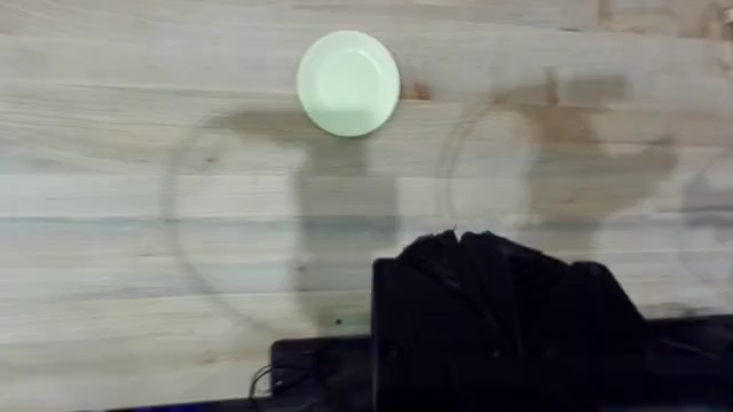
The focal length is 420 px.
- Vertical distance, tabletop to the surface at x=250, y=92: 0.0 cm
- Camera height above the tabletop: 48.8 cm
